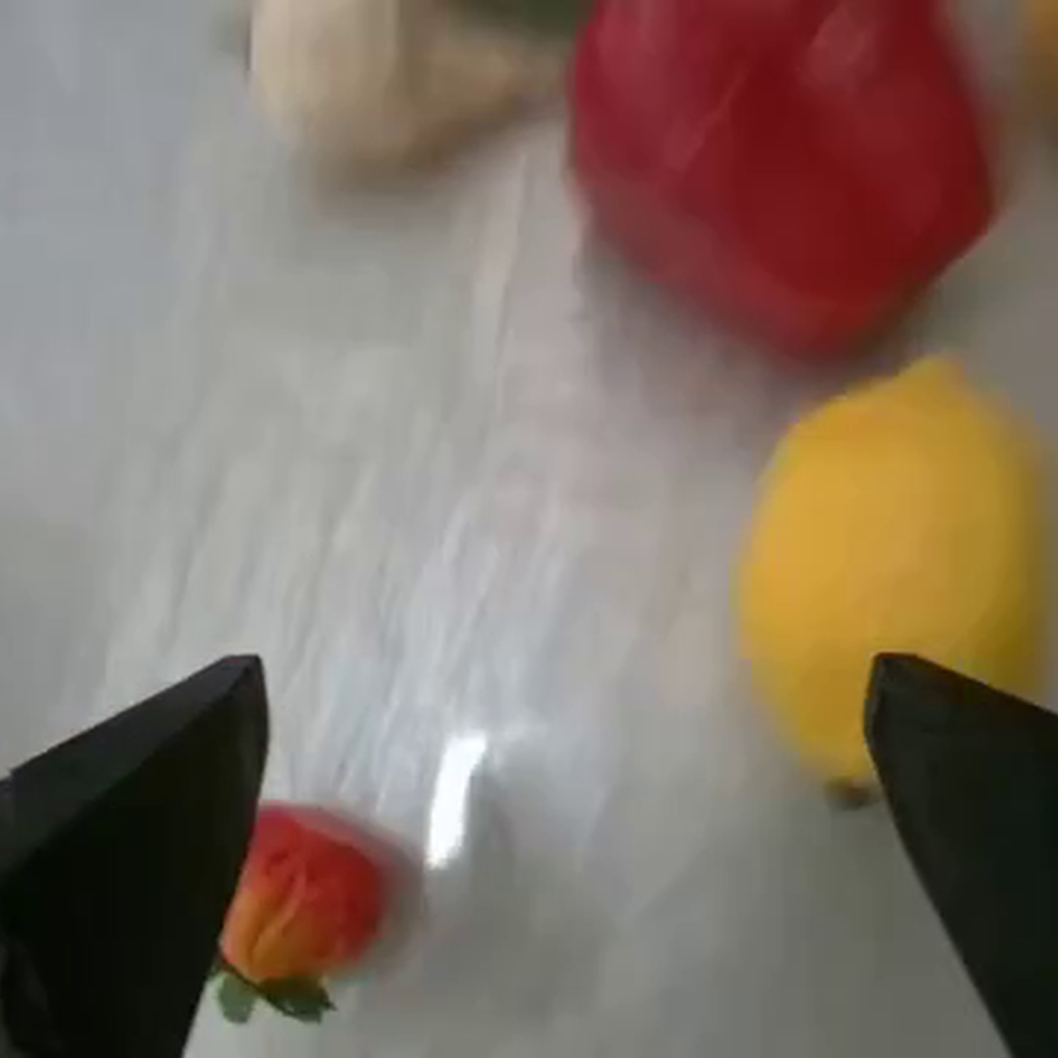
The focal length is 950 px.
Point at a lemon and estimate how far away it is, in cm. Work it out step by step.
Position in the image: (897, 562)
Opposite edges: (746, 651), (1045, 486)
Span in the image = √((1045 − 746)² + (651 − 486)²) = 342 px
Real span ≈ 4.8 cm
Distance = focal length × real span / span in the image = 950 × 4.8 / 342 = 13.3 cm
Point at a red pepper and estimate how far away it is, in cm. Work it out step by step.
Position in the image: (774, 121)
Opposite edges: (577, 179), (988, 179)
Span in the image = 988 − 577 = 411 px
Real span ≈ 7.0 cm
Distance = focal length × real span / span in the image = 950 × 7.0 / 411 = 16.2 cm
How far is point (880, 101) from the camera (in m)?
0.14
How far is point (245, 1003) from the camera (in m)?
0.17
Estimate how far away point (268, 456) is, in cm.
20.1
